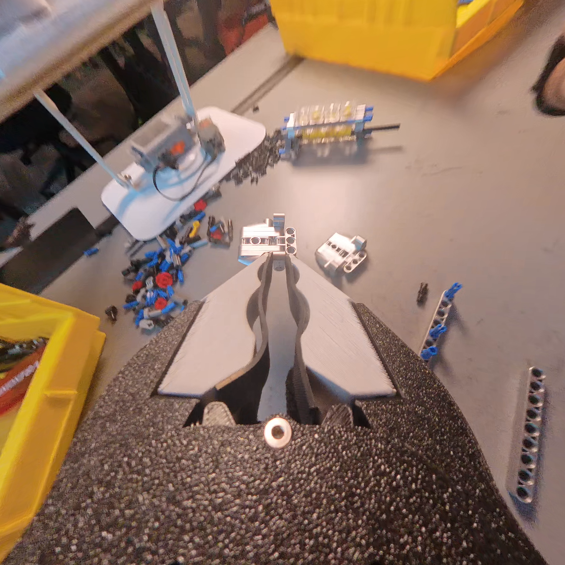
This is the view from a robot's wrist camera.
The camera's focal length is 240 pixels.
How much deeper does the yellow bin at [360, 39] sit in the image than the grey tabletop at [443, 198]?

88 millimetres

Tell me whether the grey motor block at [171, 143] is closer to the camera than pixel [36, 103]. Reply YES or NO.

YES

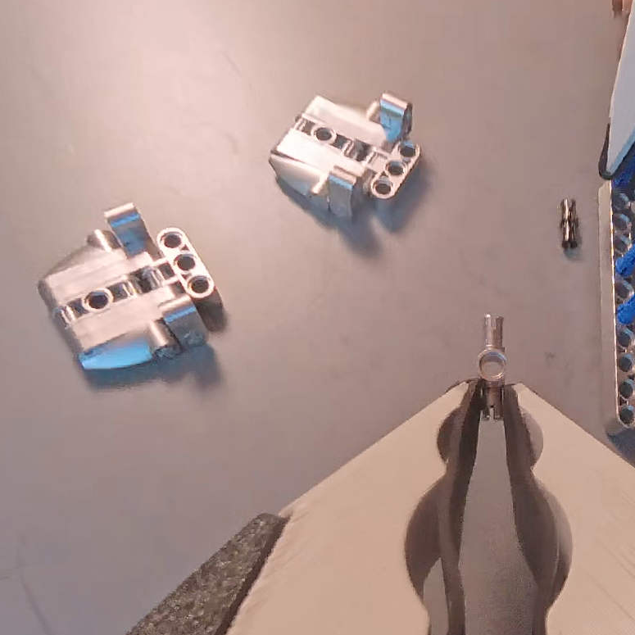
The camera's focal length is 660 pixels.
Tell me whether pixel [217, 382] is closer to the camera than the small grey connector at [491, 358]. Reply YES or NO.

NO

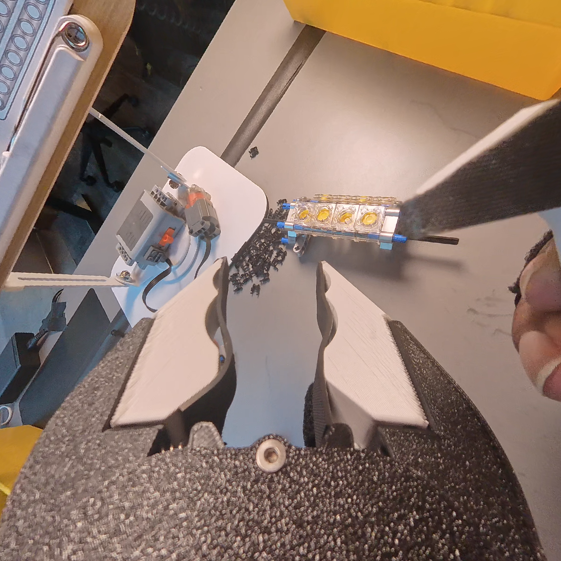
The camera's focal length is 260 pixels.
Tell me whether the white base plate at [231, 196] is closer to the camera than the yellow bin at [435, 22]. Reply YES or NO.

NO

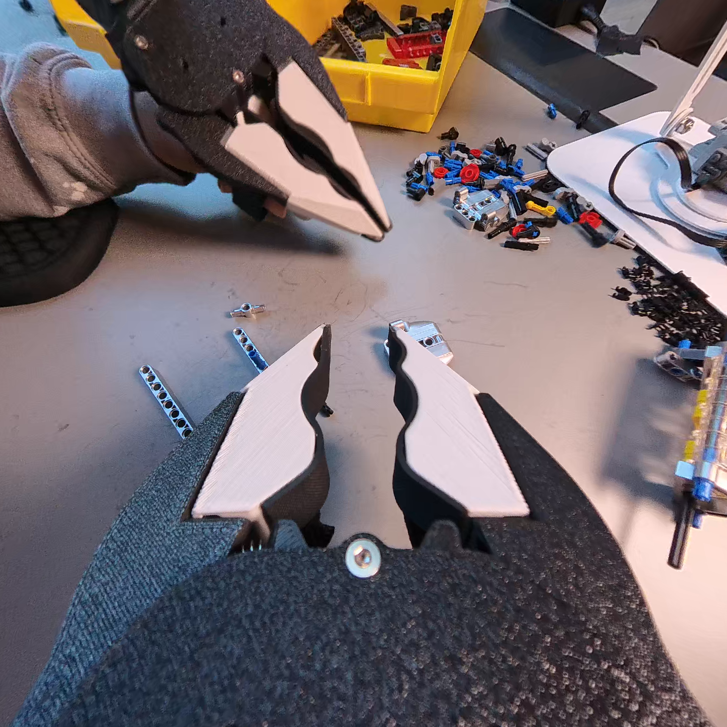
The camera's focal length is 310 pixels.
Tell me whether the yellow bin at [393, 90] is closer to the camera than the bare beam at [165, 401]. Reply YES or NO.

NO

